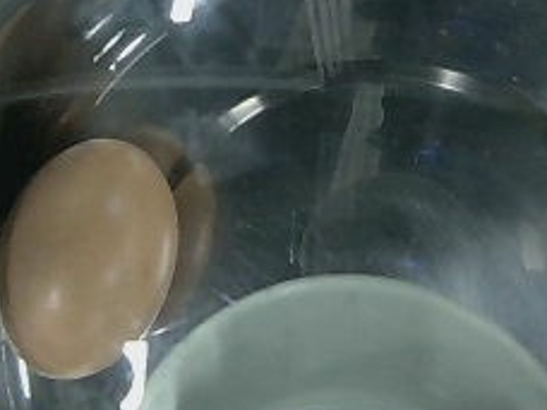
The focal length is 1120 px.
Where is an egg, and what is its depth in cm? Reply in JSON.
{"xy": [89, 238], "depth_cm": 26.2}
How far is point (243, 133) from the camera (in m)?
0.278
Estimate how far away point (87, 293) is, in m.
0.263
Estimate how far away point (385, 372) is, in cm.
14.7
